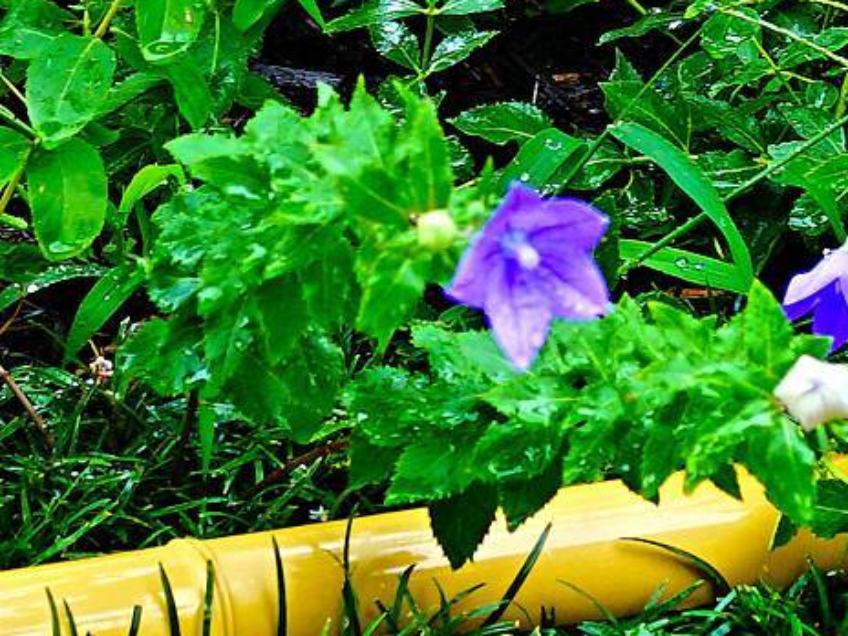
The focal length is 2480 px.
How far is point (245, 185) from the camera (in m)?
0.908
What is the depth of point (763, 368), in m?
0.872
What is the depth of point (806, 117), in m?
1.253
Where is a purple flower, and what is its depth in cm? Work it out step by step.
Position in the image: (532, 269)
Edges: (498, 342), (569, 200)
Apparent size = sqrt((569 - 498)^2 + (342 - 200)^2) = 159 px
Actual size: about 5.3 cm
Distance = focal length * actual size / apparent size = 2480 * 5.3 / 159 = 82.7 cm
